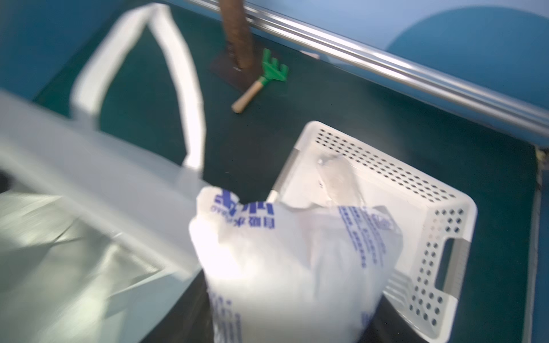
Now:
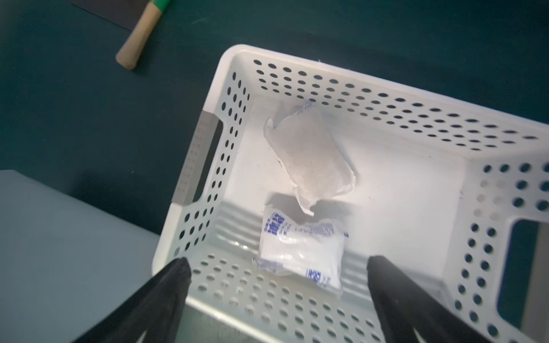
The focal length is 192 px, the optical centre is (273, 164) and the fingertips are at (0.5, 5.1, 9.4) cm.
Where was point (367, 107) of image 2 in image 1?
[374, 164]
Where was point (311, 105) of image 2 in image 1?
[342, 157]
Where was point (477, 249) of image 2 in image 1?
[428, 255]
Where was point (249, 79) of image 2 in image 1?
[312, 136]
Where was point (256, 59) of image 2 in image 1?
[322, 129]
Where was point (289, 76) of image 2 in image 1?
[336, 140]
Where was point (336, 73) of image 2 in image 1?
[361, 144]
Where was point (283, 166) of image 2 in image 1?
[324, 186]
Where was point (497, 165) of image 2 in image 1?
[441, 210]
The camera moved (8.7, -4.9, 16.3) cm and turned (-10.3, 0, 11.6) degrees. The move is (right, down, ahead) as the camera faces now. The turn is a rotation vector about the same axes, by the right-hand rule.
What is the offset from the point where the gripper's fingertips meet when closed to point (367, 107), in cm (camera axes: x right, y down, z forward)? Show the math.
In image 1: (374, 164)
Lens distortion: small
Without the rotation = (374, 164) rotated by (10.3, 0, -11.6) degrees = (371, 108)
Parallax in x = 371 − 367 = 4 px, too small to triangulate
Depth ≈ 19.9 cm
Right of the camera ≈ 9.7 cm
Down from the camera ≈ -5.5 cm
From the fingertips = (right, down, depth) − fingertips = (9.7, -5.5, 19.9) − (0.5, 5.1, 9.4) = (9.2, -10.6, 10.5) cm
Between the fingers? no
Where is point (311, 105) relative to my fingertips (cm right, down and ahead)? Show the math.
In image 1: (342, 157)
Lens distortion: small
Without the rotation = (342, 157) rotated by (10.3, 0, -11.6) degrees = (338, 108)
Parallax in x = 338 − 311 = 27 px
Pixels from centre = 338 − 273 = 65 px
Depth = (focal length × move right − pixels from centre × move ahead) ÷ parallax = (192 × 8.7 − 65 × 16.3) ÷ 27 = (1670.4 − 1059.5) ÷ 27 = 610.9 ÷ 27 = 22.6 cm
Right of the camera ≈ 4.5 cm
Down from the camera ≈ -6.4 cm
From the fingertips = (right, down, depth) − fingertips = (4.5, -6.4, 22.6) − (0.5, 5.1, 9.4) = (4.0, -11.5, 13.2) cm
Between the fingers? no
